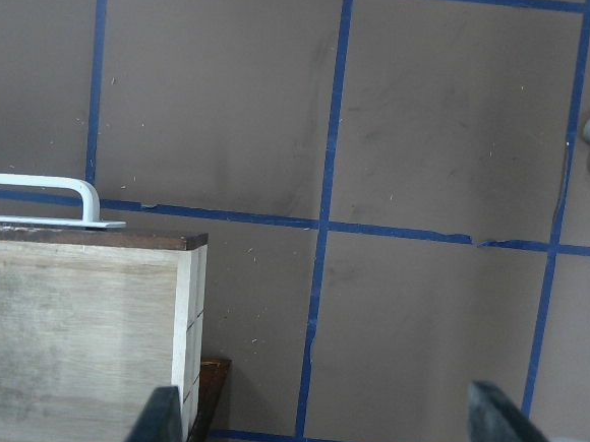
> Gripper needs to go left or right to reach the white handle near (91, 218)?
Pretty sure it's left.
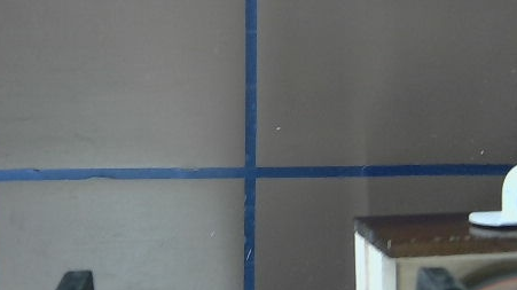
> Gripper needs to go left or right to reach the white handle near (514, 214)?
Pretty sure it's right.
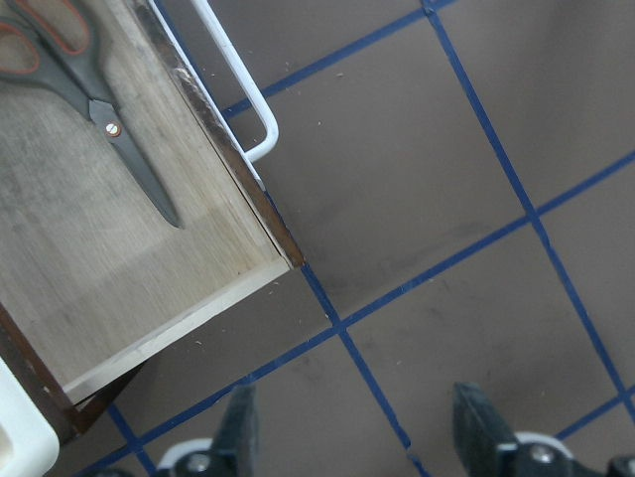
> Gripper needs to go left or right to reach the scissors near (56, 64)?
Pretty sure it's left.
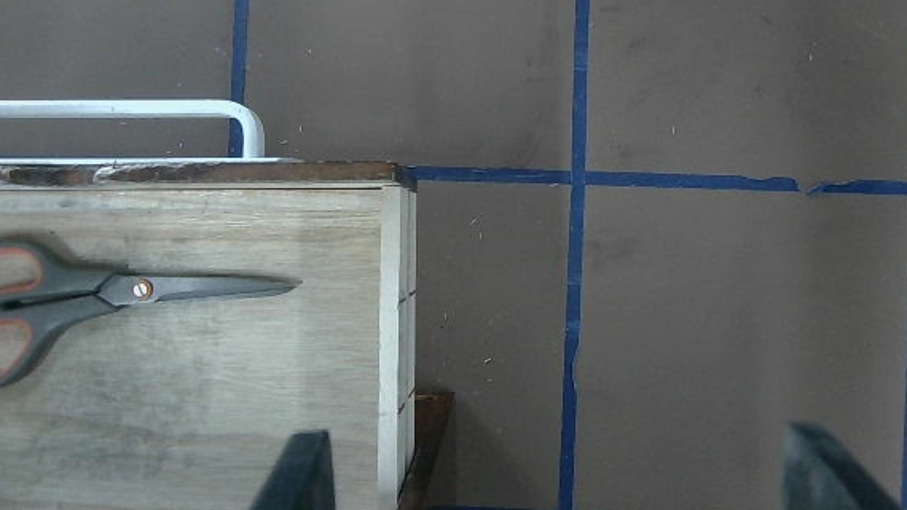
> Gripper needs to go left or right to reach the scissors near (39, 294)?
Pretty sure it's left.
